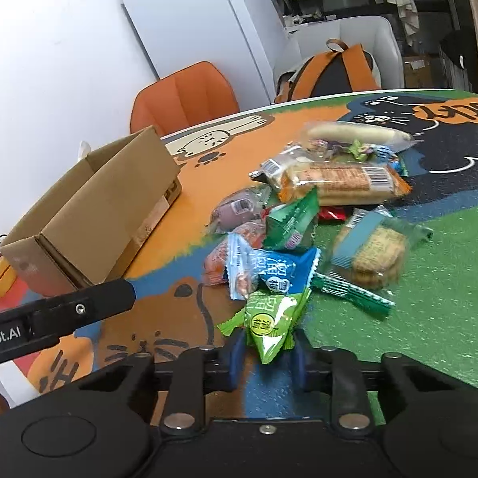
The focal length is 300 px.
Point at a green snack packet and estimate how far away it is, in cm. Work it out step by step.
Location: (291, 224)
Edges: (267, 215), (316, 221)
Size in the image = √((316 − 267)² + (221 − 215)²) = 49 px
Physical size ≈ 3.2 cm
Depth = focal length × physical size ÷ size in the image = 300 × 3.2 ÷ 49 = 19.6 cm
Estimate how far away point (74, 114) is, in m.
0.858
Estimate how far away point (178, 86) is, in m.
1.089
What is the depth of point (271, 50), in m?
1.041
